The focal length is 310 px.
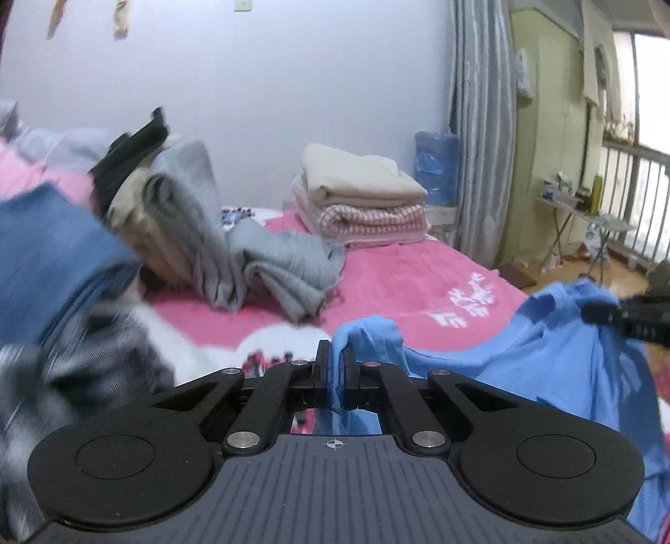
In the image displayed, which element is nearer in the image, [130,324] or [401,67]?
[130,324]

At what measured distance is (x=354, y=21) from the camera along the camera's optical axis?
1.107 metres

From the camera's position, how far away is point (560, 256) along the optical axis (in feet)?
5.743

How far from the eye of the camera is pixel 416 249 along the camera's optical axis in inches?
22.83

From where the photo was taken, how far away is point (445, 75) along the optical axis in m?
1.340

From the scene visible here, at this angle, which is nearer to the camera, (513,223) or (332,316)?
(332,316)

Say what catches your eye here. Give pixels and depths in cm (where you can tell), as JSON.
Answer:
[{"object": "metal railing", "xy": [637, 201]}, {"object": "pink flower-printed fleece blanket", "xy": [411, 268], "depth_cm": 50.6}]

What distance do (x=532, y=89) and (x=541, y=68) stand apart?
16.9 cm

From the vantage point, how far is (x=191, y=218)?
344 mm

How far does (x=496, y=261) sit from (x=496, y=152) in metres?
0.697

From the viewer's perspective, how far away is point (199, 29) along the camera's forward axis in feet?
3.024

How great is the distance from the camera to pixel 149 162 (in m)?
0.337

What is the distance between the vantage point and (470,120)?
1.280 meters

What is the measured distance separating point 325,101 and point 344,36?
353 millimetres

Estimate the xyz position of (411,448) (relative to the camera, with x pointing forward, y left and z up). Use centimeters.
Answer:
(6.0, -1.6, -3.7)

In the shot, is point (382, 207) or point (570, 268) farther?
point (570, 268)

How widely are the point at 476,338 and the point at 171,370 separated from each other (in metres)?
0.321

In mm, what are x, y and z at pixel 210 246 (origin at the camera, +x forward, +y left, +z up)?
(365, 156, 38)
